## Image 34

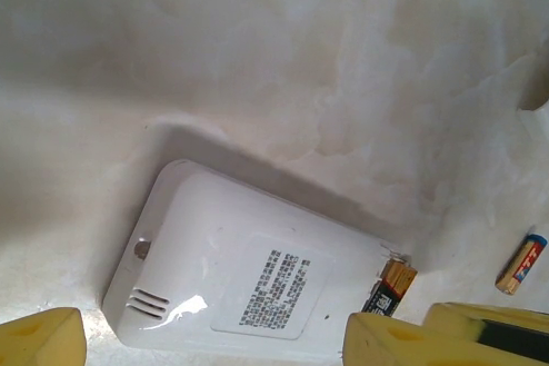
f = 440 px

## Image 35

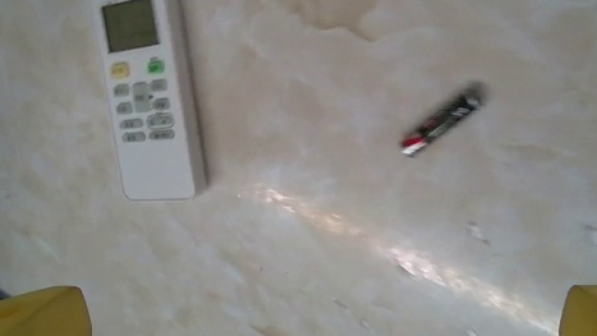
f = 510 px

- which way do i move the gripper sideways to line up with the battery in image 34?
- Right
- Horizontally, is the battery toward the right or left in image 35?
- Right
